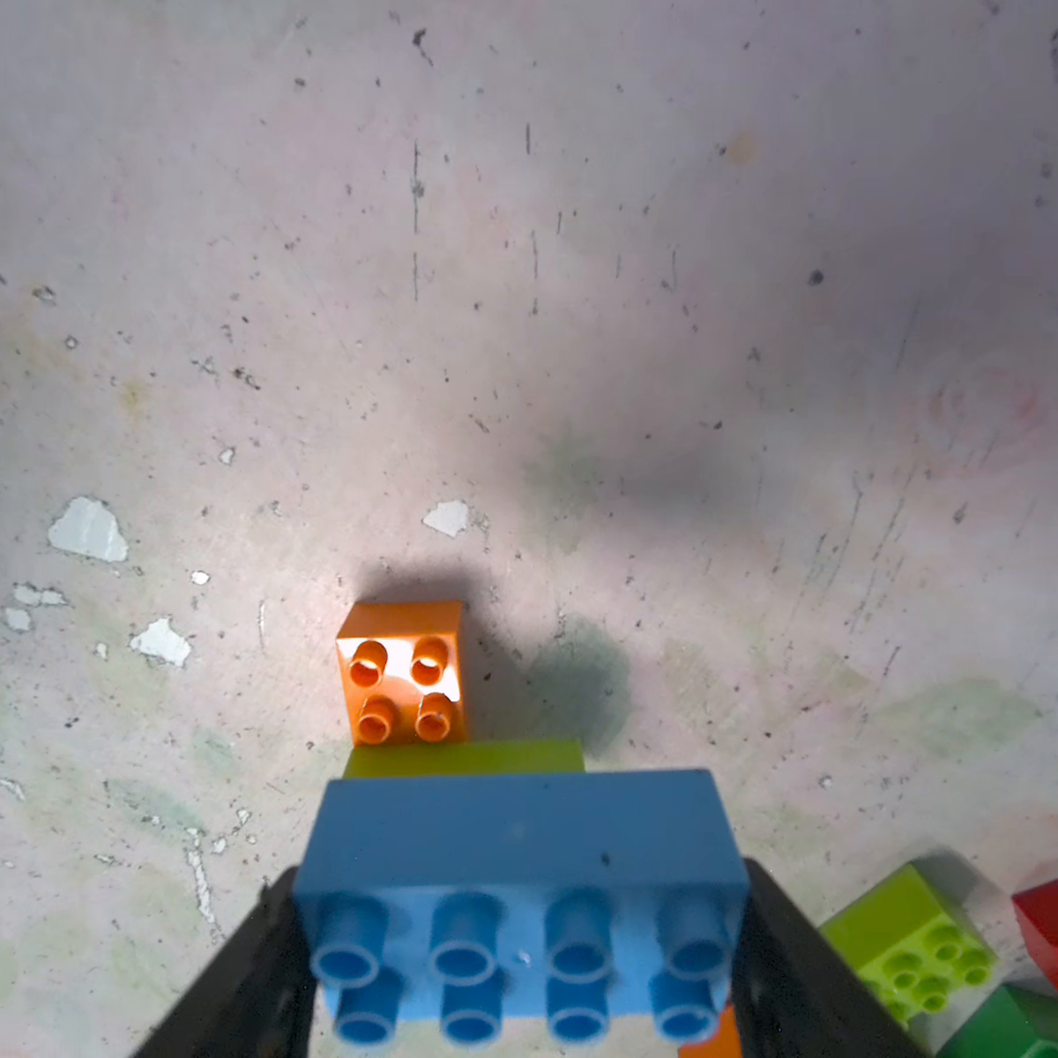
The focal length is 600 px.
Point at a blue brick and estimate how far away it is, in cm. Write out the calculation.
Pixel: (494, 897)
Endpoints: (300, 908), (743, 906)
Size in pixels = √((743 − 300)² + (908 − 906)²) = 443 px
Physical size ≈ 6.0 cm
Depth = focal length × physical size ÷ size in pixels = 600 × 6.0 ÷ 443 = 8.1 cm
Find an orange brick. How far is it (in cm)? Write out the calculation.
Pixel: (400, 641)
Endpoints: (340, 675), (461, 671)
Size in pixels = √((461 − 340)² + (675 − 671)²) = 121 px
Physical size ≈ 2.9 cm
Depth = focal length × physical size ÷ size in pixels = 600 × 2.9 ÷ 121 = 14.4 cm
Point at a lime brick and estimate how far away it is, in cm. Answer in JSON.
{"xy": [905, 938], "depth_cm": 19.2}
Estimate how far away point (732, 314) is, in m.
0.149
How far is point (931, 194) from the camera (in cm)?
14.0
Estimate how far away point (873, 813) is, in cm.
19.9
